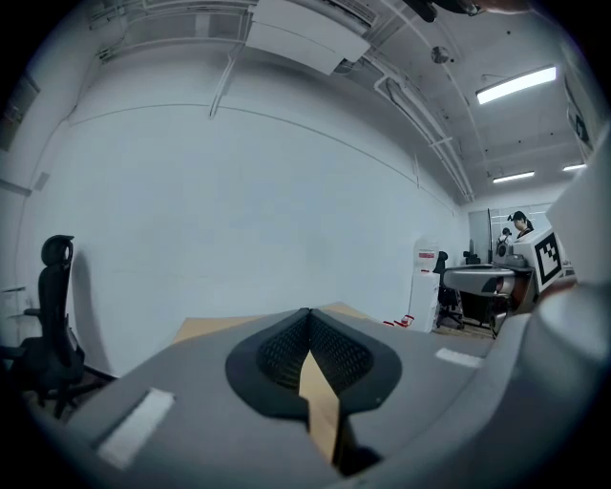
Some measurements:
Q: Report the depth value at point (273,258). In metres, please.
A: approximately 0.834 m
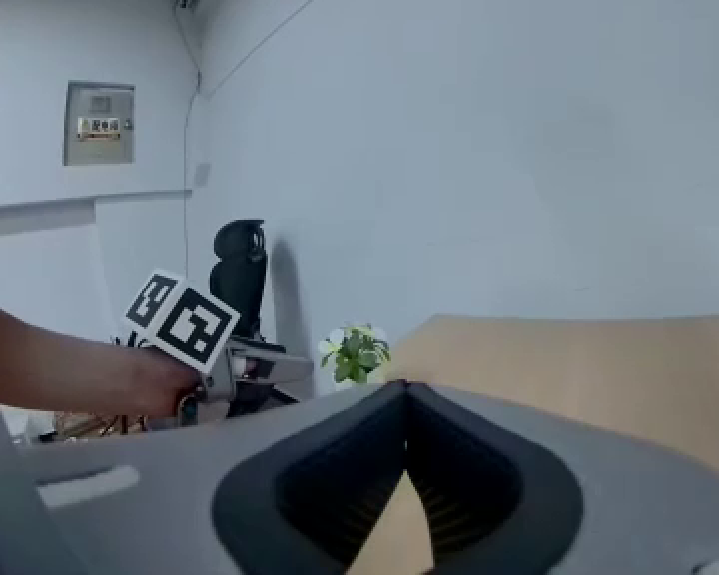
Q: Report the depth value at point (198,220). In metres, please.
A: approximately 1.954 m
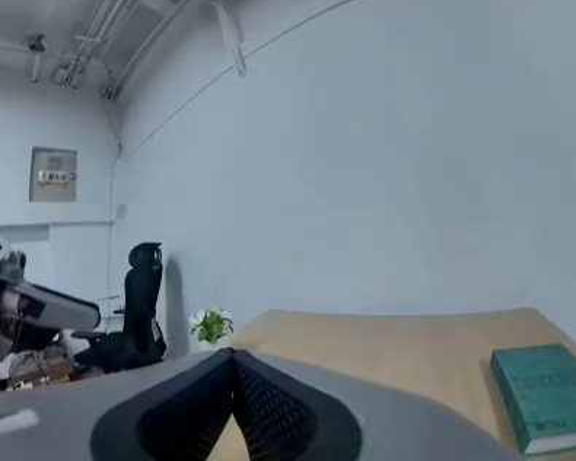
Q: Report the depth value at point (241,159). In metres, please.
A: approximately 1.083 m
